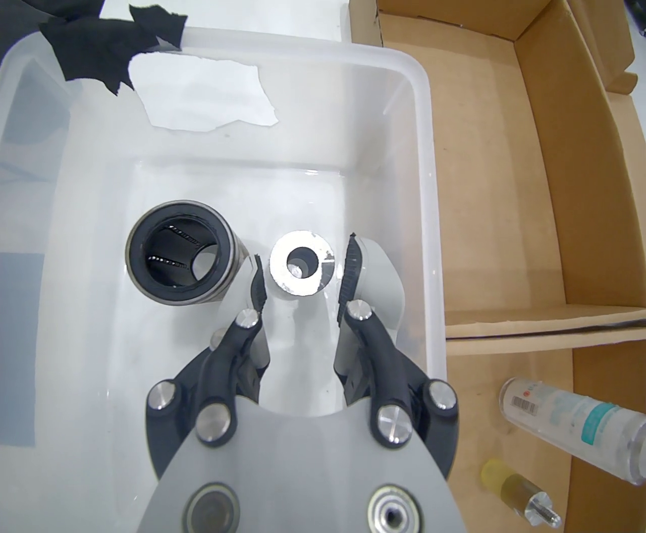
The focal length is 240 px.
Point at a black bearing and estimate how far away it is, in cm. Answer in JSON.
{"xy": [173, 237], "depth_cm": 13.5}
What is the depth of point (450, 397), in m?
0.067
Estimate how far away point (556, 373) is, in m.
0.204
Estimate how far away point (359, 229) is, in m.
0.185
